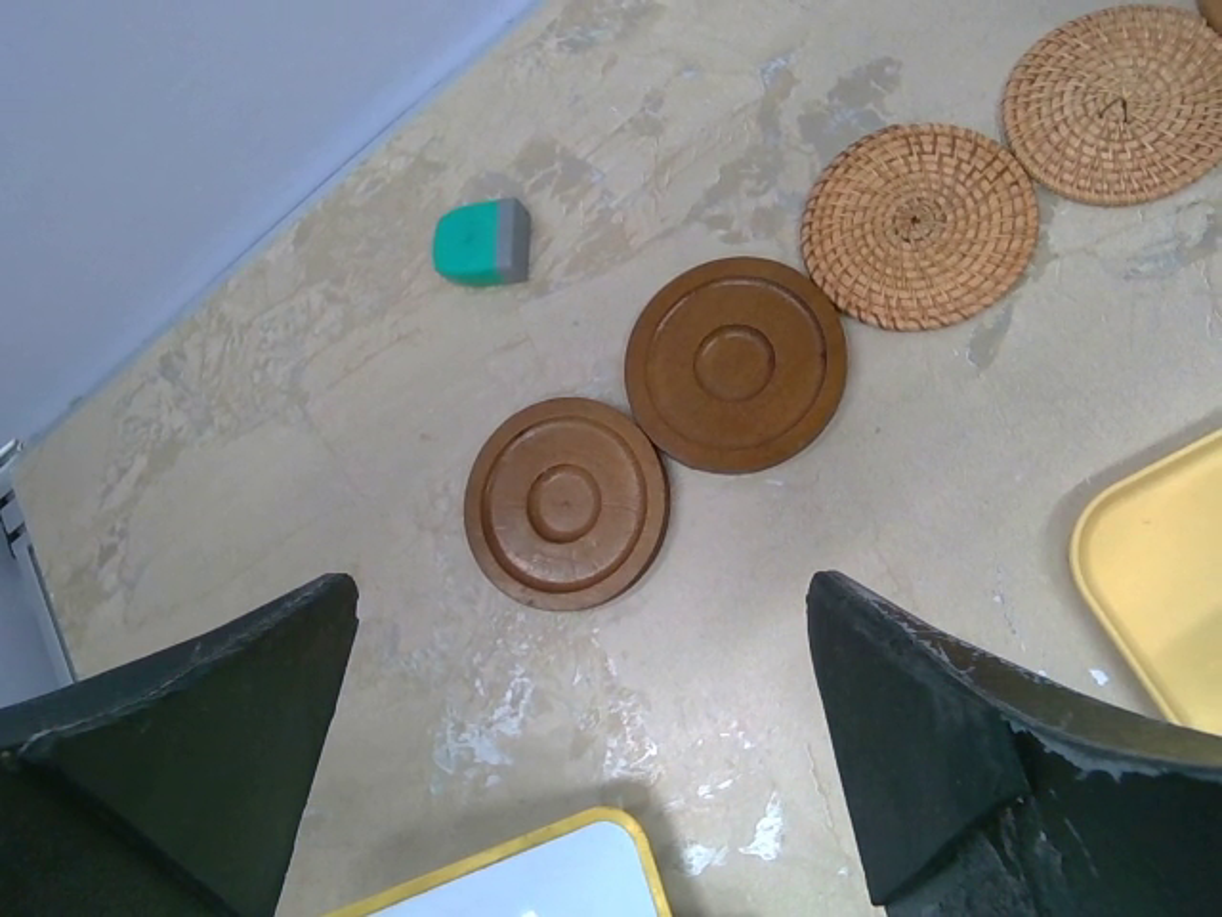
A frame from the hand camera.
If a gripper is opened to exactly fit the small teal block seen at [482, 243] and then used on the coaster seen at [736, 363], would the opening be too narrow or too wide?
too narrow

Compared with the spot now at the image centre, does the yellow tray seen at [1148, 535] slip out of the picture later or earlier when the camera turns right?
later

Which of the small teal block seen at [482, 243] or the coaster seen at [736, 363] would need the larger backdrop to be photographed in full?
the coaster

